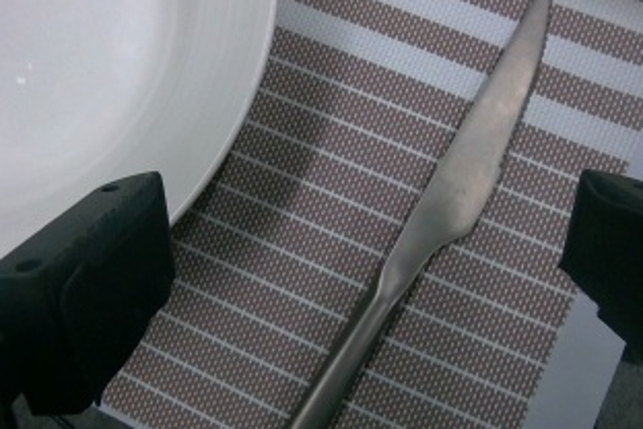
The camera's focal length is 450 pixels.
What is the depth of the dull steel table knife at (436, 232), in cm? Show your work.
Physical size ≈ 1.7 cm
Opposite edges: (410, 217), (452, 242)
Size in pixels = √((452 - 410)² + (242 - 217)²) = 49 px
Depth = focal length × physical size / size in pixels = 450 × 1.7 / 49 = 15.6 cm
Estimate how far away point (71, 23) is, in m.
0.172
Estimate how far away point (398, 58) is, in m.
0.166
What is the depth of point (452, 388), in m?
0.156
